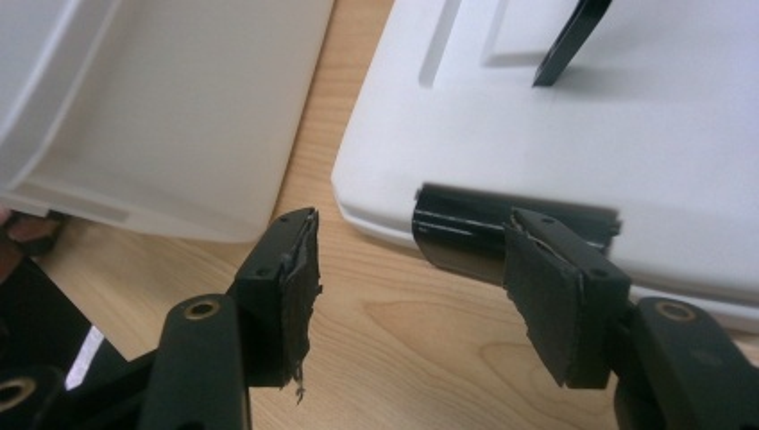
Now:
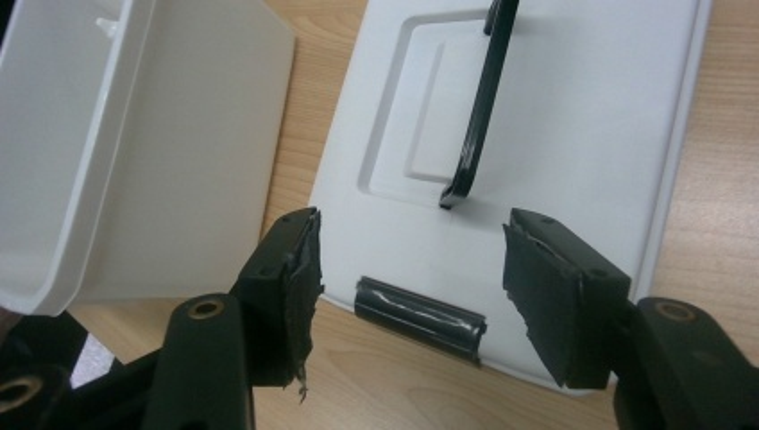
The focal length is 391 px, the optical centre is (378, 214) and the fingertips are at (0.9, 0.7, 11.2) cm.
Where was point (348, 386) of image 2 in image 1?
[391, 347]
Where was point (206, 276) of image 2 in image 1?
[226, 205]
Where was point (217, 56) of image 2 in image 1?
out of view
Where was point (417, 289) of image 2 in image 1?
[507, 188]
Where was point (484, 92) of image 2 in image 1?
out of view
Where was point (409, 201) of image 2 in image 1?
[490, 86]
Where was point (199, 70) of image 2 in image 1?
out of view
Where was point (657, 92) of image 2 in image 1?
out of view
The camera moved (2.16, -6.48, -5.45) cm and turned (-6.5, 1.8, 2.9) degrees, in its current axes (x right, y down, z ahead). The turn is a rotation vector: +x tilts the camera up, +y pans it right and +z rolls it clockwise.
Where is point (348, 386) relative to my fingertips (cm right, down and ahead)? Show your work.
In image 1: (391, 347)
Lens distortion: small
Corrected for the turn = (391, 347) rotated by (6.5, -1.8, -2.9) degrees = (384, 299)
Parallax in y = 299 − 386 = -87 px
Pixels from centre = 299 − 214 = 85 px
Depth = (focal length × move down − pixels from centre × move ahead) / parallax = (391 × (-6.48) − 85 × (-5.45)) / (-87) = (-2533.68 − (-463.25)) / (-87) = -2070.43 / (-87) = 23.8 cm
Right of the camera = (x − centre x) × depth / focal length = (348 − 378) × 23.8 / 391 = -1.8 cm
Down from the camera = (y − centre y) × depth / focal length = (386 − 214) × 23.8 / 391 = 10.5 cm
From the fingertips = (right, down, depth) − fingertips = (-1.8, 10.5, 23.8) − (0.9, 0.7, 11.2) = (-2.7, 9.8, 12.6) cm
Is that point where the fingertips would close? no
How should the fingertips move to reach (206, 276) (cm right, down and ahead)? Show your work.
In image 1: (226, 205)
Lens distortion: small
Corrected for the turn = (226, 205) rotated by (6.5, -1.8, -2.9) degrees = (209, 168)
Parallax in y = 168 − 276 = -108 px
Pixels from centre = 168 − 214 = -46 px
Depth = (focal length × move down − pixels from centre × move ahead) / parallax = (391 × (-6.48) − (-46) × (-5.45)) / (-108) = (-2533.68 − 250.7) / (-108) = -2784.38 / (-108) = 25.8 cm
Right of the camera = (x − centre x) × depth / focal length = (206 − 378) × 25.8 / 391 = -11.3 cm
Down from the camera = (y − centre y) × depth / focal length = (276 − 214) × 25.8 / 391 = 4.1 cm
From the fingertips = (right, down, depth) − fingertips = (-11.3, 4.1, 25.8) − (0.9, 0.7, 11.2) = (-12.2, 3.4, 14.6) cm
Is that point where the fingertips would close? no
